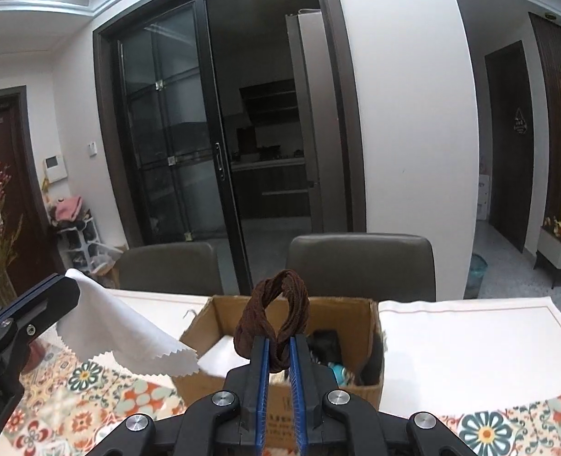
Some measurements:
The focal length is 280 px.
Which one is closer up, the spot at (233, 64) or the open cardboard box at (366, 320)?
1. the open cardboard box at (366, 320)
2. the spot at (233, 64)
1
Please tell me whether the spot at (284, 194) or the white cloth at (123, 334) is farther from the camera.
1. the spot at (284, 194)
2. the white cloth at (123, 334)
1
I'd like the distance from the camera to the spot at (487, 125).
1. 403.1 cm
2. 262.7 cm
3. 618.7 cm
2
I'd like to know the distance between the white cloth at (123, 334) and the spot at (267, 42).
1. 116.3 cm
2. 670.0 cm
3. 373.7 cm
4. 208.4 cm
3
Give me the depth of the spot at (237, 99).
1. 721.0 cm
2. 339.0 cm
2
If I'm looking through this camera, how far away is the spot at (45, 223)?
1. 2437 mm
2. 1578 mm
2
